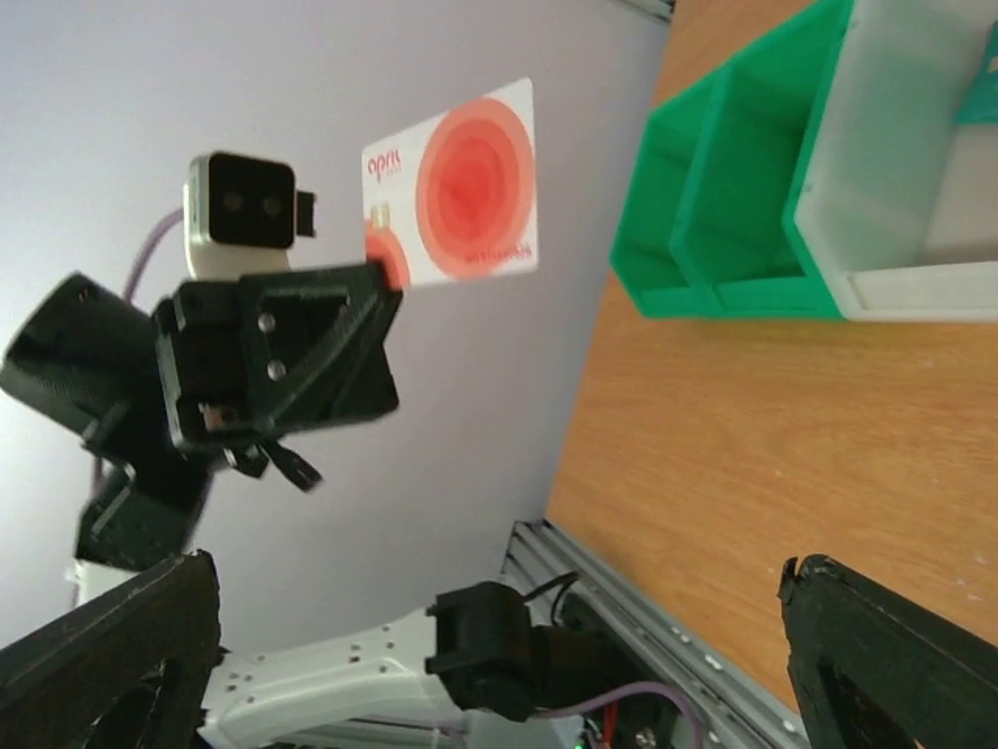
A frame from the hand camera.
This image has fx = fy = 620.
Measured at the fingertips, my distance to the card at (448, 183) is 0.14m.
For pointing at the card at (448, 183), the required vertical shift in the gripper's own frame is up.
